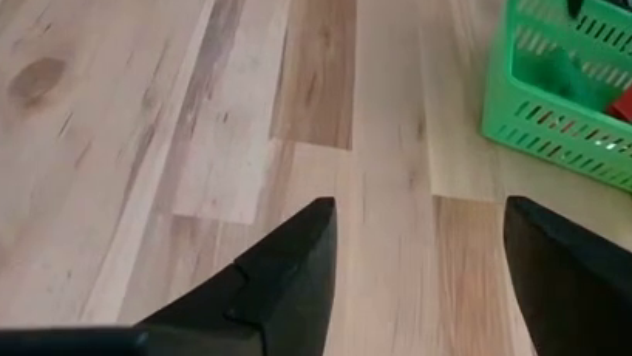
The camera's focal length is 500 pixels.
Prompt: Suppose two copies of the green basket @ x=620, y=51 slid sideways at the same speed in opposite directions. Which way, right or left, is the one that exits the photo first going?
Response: Right.

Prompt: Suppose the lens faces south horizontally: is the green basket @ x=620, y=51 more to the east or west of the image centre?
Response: West.

